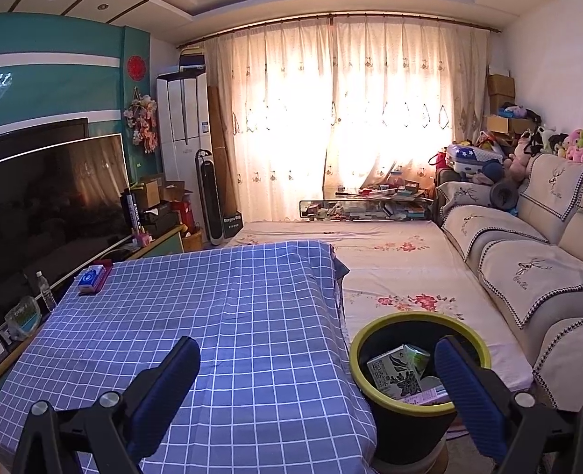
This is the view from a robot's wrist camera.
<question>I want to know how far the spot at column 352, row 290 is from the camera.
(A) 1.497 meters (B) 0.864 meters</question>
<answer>(A) 1.497 meters</answer>
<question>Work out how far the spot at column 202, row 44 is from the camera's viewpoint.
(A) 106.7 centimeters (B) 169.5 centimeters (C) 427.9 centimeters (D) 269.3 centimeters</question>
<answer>(D) 269.3 centimeters</answer>
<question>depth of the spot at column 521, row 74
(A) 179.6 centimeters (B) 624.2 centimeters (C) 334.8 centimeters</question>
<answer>(A) 179.6 centimeters</answer>
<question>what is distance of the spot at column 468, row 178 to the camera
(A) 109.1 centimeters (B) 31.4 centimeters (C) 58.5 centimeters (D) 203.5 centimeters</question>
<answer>(D) 203.5 centimeters</answer>
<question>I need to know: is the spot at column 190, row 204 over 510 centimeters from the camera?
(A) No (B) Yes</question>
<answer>(A) No</answer>
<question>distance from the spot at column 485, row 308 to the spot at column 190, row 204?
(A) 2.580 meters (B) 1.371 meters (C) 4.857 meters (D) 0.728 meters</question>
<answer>(A) 2.580 meters</answer>
